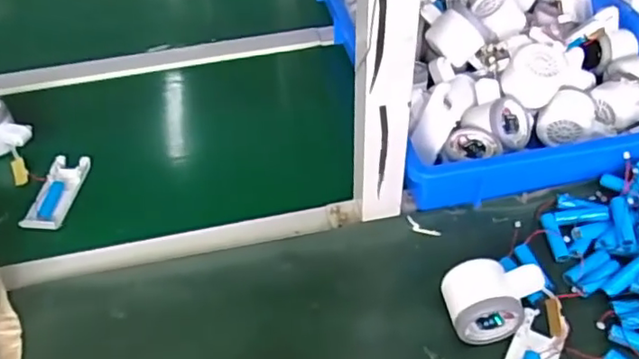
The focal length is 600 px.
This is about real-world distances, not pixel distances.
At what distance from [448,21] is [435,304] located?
330 mm

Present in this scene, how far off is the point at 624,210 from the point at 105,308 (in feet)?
1.653

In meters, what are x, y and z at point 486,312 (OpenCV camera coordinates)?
(0.140, 0.112, 0.503)

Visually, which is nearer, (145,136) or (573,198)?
(573,198)

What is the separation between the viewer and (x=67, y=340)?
53.9 cm

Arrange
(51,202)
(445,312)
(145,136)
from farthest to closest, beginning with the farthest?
1. (145,136)
2. (51,202)
3. (445,312)

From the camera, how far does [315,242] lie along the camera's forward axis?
610 millimetres

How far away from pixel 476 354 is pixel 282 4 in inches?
35.63

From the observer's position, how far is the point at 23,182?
70.0cm

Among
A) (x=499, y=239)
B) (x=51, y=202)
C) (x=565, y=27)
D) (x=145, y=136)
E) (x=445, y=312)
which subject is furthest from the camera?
(x=145, y=136)

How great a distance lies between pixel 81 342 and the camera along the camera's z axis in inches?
21.23

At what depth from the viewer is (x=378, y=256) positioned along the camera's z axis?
58.9 cm

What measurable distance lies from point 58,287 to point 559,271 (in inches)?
19.01

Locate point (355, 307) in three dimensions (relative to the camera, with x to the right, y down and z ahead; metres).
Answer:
(0.033, 0.118, 0.553)

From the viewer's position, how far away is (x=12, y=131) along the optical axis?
0.711 metres

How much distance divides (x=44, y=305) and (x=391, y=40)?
400 millimetres

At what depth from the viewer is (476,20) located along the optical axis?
0.713 metres

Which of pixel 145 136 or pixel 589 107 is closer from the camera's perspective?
pixel 589 107

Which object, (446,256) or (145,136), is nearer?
(446,256)

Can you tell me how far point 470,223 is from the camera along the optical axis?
0.612 metres

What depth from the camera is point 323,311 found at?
0.550 meters

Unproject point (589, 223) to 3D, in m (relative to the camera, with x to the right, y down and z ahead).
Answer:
(0.266, 0.043, 0.588)

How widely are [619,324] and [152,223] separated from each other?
730 mm
